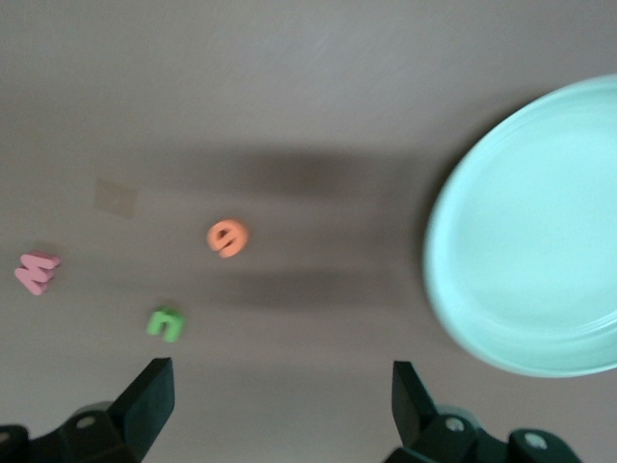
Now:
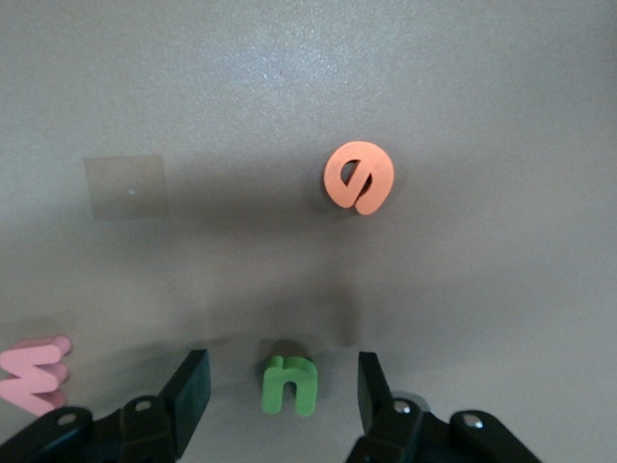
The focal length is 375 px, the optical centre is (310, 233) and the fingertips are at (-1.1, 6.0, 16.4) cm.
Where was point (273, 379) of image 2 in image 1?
[157, 317]
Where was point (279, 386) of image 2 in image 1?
[159, 322]
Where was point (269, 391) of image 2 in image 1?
[153, 322]
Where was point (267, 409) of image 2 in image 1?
[149, 331]
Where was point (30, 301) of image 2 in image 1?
[46, 233]
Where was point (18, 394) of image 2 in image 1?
[25, 278]
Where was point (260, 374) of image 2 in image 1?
[151, 312]
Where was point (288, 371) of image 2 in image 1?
[167, 316]
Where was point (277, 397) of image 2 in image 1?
[156, 327]
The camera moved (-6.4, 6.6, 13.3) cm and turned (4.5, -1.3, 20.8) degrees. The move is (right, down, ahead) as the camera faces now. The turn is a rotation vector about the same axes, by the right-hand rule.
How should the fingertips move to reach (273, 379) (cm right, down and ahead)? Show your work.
Match in image 1: (157, 317)
Lens distortion: small
With the camera's turn undone = (157, 317) rotated by (-4.5, 1.3, -20.8) degrees = (208, 396)
Shift in x = 208 - 273 = -65 px
Pixels from centre = 208 - 310 = -102 px
Depth = (focal length * move right - pixels from centre * move ahead) / shift = (375 * (-6.4) - (-102) * 13.3) / (-65) = (-2400 - (-1356.6)) / (-65) = -1043.4 / (-65) = 16.1 cm
Right of the camera = (x - centre x) * depth / focal length = (273 - 310) * 16.1 / 375 = -1.6 cm
Down from the camera = (y - centre y) * depth / focal length = (379 - 233) * 16.1 / 375 = 6.3 cm
From the fingertips = (right, down, depth) - fingertips = (-1.6, 6.3, 16.1) - (-1.1, 6.0, 16.4) = (-0.5, 0.3, -0.3) cm
If I closed now, would that point be between the fingertips? yes
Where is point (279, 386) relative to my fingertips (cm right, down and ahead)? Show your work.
Match in image 1: (159, 322)
Lens distortion: small
With the camera's turn undone = (159, 322) rotated by (-4.5, 1.3, -20.8) degrees = (212, 400)
Shift in x = 212 - 279 = -67 px
Pixels from centre = 212 - 310 = -98 px
Depth = (focal length * move right - pixels from centre * move ahead) / shift = (375 * (-6.4) - (-98) * 13.3) / (-67) = (-2400 - (-1303.4)) / (-67) = -1096.6 / (-67) = 16.4 cm
Right of the camera = (x - centre x) * depth / focal length = (279 - 310) * 16.4 / 375 = -1.4 cm
Down from the camera = (y - centre y) * depth / focal length = (386 - 233) * 16.4 / 375 = 6.7 cm
From the fingertips = (right, down, depth) - fingertips = (-1.4, 6.7, 16.4) - (-1.1, 6.0, 16.4) = (-0.3, 0.7, 0.0) cm
If I closed now, would that point be between the fingertips? yes
